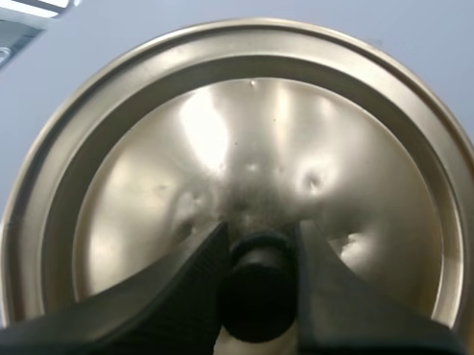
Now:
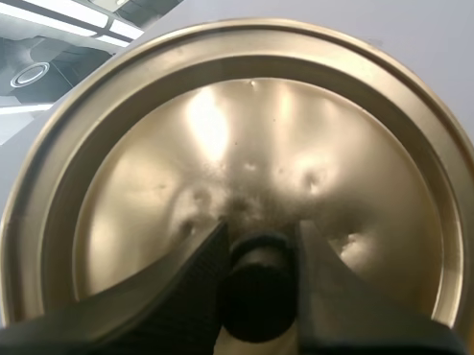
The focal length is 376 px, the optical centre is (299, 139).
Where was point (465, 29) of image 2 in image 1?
out of view
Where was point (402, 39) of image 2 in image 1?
out of view
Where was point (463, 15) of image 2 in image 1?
out of view
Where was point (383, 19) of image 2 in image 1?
out of view
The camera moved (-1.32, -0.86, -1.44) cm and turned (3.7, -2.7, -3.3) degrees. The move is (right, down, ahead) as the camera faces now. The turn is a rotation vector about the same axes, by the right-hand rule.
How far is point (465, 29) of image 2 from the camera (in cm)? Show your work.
Same point in image 1: out of view, so can't triangulate
Depth ≈ 34.1 cm
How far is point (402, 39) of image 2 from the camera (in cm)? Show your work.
Same point in image 1: out of view, so can't triangulate
Depth ≈ 33.8 cm
